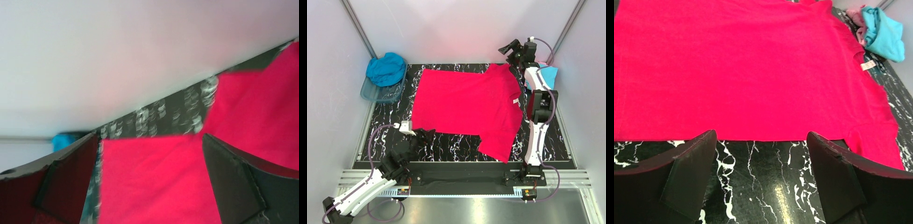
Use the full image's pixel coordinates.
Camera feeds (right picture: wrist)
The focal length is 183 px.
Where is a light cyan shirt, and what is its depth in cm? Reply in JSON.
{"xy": [885, 33], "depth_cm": 64.2}
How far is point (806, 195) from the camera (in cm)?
28.3
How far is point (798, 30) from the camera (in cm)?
51.1
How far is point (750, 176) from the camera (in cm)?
25.8
